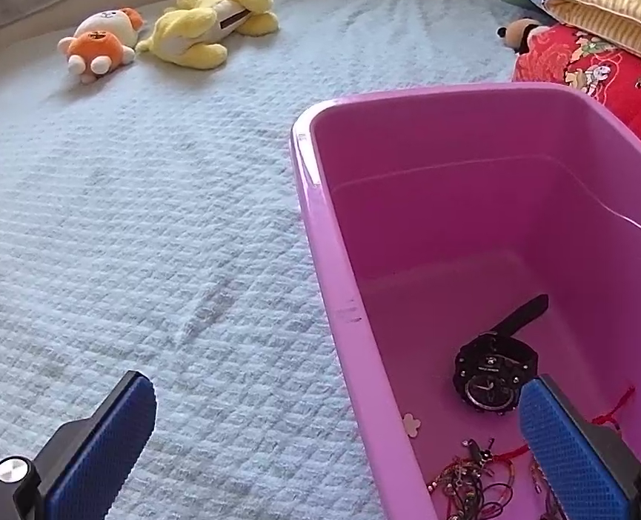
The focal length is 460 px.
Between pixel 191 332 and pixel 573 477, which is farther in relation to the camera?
pixel 191 332

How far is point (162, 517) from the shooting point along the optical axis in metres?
0.297

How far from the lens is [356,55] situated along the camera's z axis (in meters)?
0.731

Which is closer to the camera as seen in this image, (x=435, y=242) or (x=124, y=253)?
(x=435, y=242)

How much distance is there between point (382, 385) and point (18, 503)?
0.137 meters

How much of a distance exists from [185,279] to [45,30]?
3.488 feet

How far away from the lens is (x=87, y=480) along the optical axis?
0.076 metres

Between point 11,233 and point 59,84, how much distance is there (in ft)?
1.376

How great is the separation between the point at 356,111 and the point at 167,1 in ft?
3.301

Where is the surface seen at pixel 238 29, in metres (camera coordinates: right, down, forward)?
(-0.165, -0.449, 0.799)

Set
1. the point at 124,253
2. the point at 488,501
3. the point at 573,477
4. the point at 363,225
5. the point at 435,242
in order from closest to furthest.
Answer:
the point at 573,477, the point at 488,501, the point at 363,225, the point at 435,242, the point at 124,253

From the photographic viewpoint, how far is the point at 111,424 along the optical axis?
8.9 cm

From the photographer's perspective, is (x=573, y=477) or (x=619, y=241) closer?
(x=573, y=477)

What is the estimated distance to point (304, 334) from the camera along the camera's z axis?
15.74 inches

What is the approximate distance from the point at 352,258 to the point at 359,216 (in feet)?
0.150

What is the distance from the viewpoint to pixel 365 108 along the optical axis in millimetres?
303

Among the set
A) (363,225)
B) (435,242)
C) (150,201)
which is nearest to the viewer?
(363,225)

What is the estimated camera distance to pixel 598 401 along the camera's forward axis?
33.3cm

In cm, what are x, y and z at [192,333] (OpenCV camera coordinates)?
(-11.7, 6.7, 40.0)

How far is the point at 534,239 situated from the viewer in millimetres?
413

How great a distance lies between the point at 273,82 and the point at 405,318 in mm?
458

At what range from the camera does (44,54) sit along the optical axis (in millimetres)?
865

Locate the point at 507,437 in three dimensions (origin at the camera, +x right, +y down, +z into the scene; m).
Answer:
(0.150, 0.145, 0.326)
